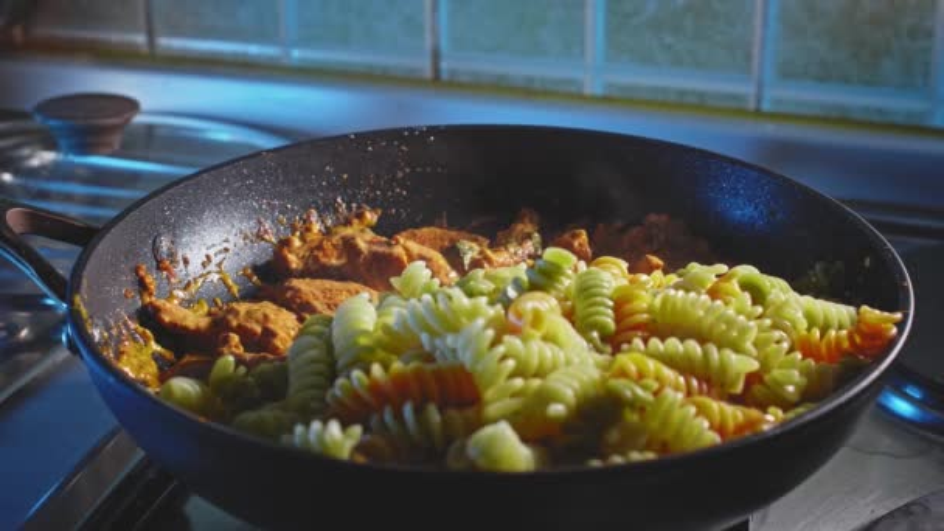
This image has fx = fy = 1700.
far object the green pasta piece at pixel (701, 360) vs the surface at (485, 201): surface at (485, 201)
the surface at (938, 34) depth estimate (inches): 32.0
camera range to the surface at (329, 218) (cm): 76.1
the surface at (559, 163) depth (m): 0.759
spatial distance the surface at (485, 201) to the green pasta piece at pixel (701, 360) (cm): 23.5
